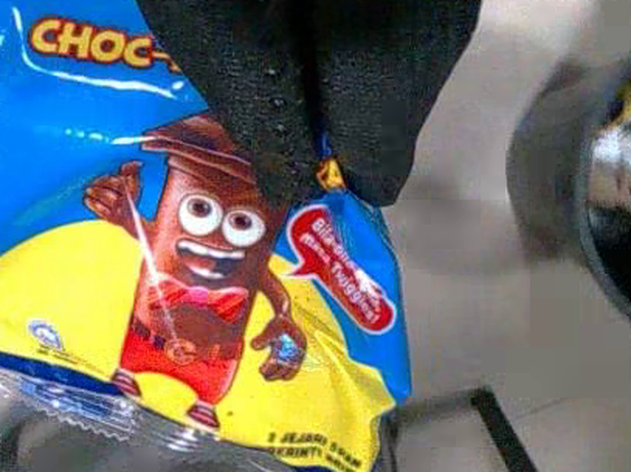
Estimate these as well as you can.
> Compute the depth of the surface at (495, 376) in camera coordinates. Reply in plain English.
It's 69.8 cm away.
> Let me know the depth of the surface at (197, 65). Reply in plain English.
Roughly 6.6 cm from the viewpoint.
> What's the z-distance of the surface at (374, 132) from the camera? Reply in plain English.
About 7.1 cm from the camera.
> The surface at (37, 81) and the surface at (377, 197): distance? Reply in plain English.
I get 6.0 cm.
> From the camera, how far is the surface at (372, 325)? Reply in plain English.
The surface at (372, 325) sits about 10.9 cm away.
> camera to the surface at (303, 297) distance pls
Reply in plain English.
Roughly 11.0 cm.
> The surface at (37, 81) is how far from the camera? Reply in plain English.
About 10.7 cm.
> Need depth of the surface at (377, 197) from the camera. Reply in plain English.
The surface at (377, 197) sits about 9.6 cm away.
